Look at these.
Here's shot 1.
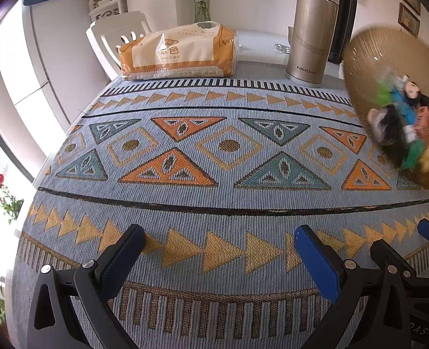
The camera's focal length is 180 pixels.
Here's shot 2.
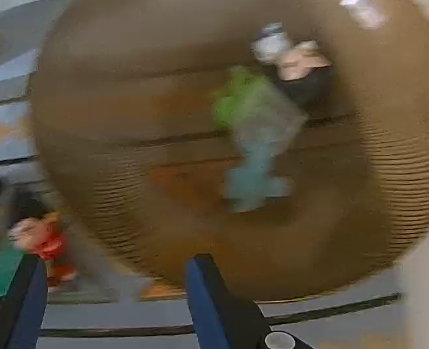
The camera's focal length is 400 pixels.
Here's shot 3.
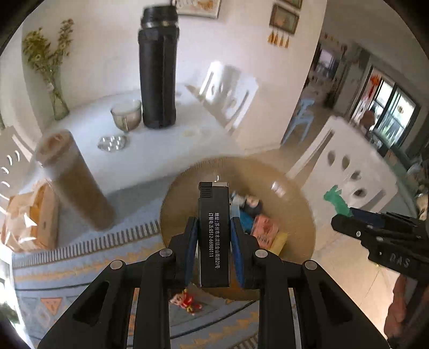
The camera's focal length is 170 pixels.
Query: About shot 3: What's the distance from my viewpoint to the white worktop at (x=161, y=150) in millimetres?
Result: It's 429mm away.
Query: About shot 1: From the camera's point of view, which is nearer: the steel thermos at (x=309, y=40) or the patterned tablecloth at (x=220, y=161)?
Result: the patterned tablecloth
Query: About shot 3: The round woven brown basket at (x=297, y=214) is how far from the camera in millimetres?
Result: It's roughly 285mm from the lens.
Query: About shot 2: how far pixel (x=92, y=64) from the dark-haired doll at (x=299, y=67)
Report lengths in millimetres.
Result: 143mm
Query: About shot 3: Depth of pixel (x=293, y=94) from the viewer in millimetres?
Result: Roughly 1217mm.
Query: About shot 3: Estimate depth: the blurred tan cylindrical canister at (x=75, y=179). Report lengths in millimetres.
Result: Approximately 166mm.
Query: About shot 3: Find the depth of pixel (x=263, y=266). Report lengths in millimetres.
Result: 69mm from the camera.
